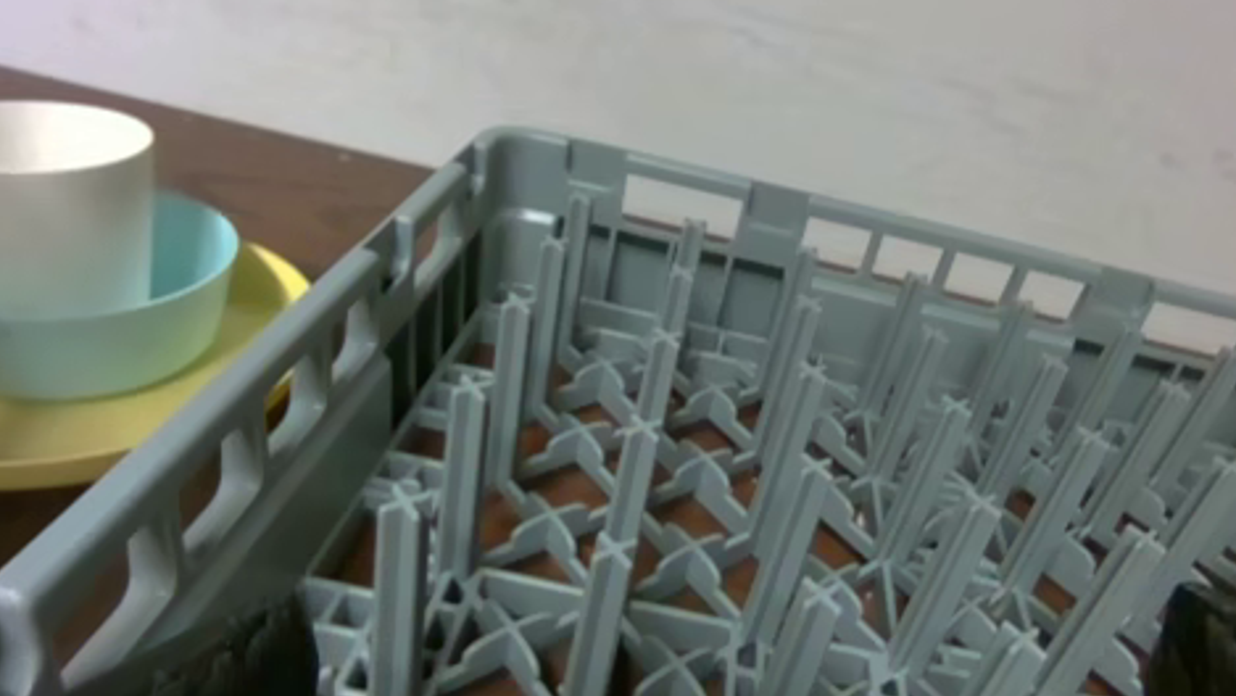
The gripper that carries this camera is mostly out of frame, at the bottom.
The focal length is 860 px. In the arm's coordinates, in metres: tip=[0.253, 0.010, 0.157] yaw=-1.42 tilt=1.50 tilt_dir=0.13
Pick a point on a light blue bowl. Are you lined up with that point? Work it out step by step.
Light blue bowl: pixel (56, 357)
Spot straight below the gripper: below the picture
Offset right in the picture ≈ -0.221 m
Offset up in the picture ≈ 0.196 m
Picture right, in the arm's axes = (cos(yaw), sin(yaw)) = (cos(-1.42), sin(-1.42)) = (0.150, -0.989)
Picture up, in the arm's axes = (-sin(yaw), cos(yaw)) = (0.989, 0.150)
Move = offset right * picture right + offset up * picture up = -0.221 * (0.150, -0.989) + 0.196 * (0.989, 0.150) = (0.161, 0.248) m
Goal = tip + move = (0.253, 0.010) + (0.161, 0.248) = (0.414, 0.258) m
Length of the move = sqrt(0.161^2 + 0.248^2) = 0.296 m
Lined up (within 0.02 m)? 0.296 >= 0.02, so no
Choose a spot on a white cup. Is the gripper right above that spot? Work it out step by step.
White cup: pixel (27, 230)
Spot straight below the gripper: below the picture
Offset right in the picture ≈ -0.240 m
Offset up in the picture ≈ 0.220 m
Picture right, in the arm's axes = (cos(yaw), sin(yaw)) = (cos(-1.42), sin(-1.42)) = (0.150, -0.989)
Picture up, in the arm's axes = (-sin(yaw), cos(yaw)) = (0.989, 0.150)
Move = offset right * picture right + offset up * picture up = -0.240 * (0.150, -0.989) + 0.220 * (0.989, 0.150) = (0.182, 0.270) m
Goal = tip + move = (0.253, 0.010) + (0.182, 0.270) = (0.435, 0.280) m
Length of the move = sqrt(0.182^2 + 0.270^2) = 0.326 m
Lined up (within 0.02 m)? 0.326 >= 0.02, so no
